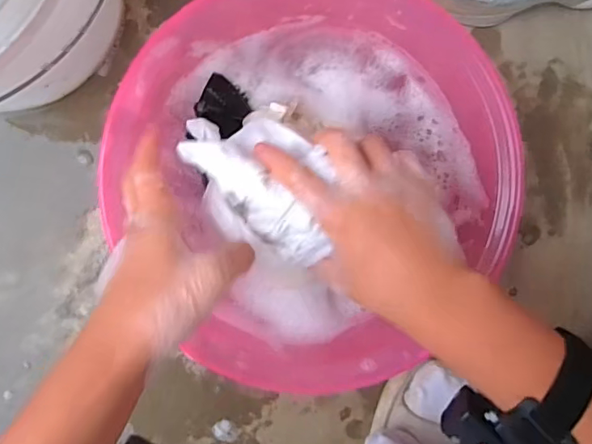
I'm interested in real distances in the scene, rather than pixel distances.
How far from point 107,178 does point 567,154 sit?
0.487m

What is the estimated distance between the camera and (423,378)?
0.546 meters

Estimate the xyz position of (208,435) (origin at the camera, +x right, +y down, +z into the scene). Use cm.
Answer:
(-8.5, 20.7, 55.2)

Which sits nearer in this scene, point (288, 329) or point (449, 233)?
point (449, 233)

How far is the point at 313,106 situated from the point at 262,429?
33.1cm

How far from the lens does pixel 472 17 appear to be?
1.660 feet

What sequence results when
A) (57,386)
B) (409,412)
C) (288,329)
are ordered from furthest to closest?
(409,412)
(288,329)
(57,386)

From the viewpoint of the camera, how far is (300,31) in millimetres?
454

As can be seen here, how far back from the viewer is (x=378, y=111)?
1.611 feet

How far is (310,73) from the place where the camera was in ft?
1.540

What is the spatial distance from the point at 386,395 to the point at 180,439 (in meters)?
0.211

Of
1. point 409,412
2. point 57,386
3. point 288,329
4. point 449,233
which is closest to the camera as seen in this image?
point 57,386

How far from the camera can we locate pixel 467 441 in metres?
0.360

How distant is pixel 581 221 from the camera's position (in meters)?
0.574

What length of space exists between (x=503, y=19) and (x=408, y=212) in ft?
1.038

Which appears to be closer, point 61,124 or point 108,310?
point 108,310

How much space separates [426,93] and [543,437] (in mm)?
309

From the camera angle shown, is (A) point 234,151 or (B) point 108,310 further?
(A) point 234,151

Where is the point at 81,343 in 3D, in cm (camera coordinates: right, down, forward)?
(-11.8, 6.3, 29.9)

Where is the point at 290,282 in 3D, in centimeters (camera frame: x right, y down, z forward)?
(-0.3, 5.0, 47.0)

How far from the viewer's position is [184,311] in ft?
0.950

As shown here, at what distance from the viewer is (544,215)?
1.856ft

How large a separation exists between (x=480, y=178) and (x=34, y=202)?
1.383ft
